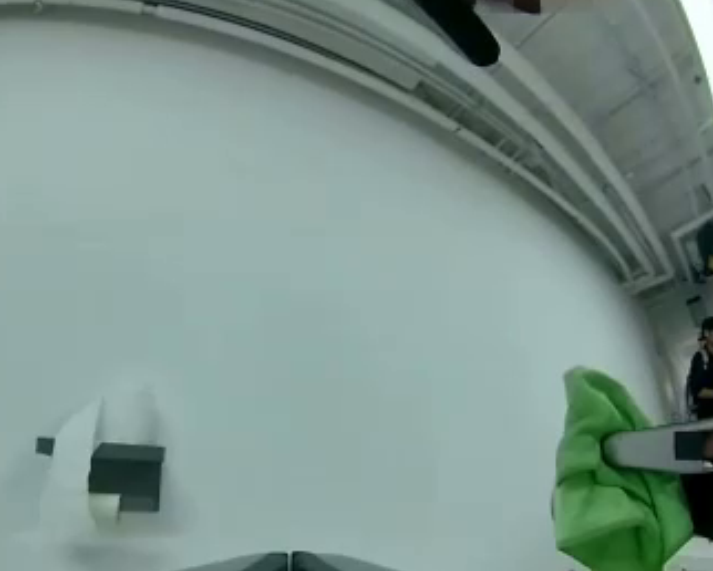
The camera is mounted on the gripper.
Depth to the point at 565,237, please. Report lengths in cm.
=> 242.2 cm, roughly.
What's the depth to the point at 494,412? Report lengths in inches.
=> Around 40.4 in.
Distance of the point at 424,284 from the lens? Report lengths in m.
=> About 1.135 m from the camera.
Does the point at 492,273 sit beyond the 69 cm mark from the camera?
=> yes
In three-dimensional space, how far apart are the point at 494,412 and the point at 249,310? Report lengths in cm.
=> Somewhere around 83.7 cm.
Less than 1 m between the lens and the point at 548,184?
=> no
